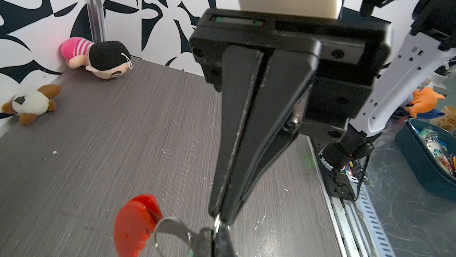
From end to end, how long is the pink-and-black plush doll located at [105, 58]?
18.1 cm
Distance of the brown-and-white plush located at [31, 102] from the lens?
44.1 cm
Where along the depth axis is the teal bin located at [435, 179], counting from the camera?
57.8 cm
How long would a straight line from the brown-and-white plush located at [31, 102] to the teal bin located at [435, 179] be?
104.2 cm
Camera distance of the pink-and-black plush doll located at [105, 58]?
53.7 cm
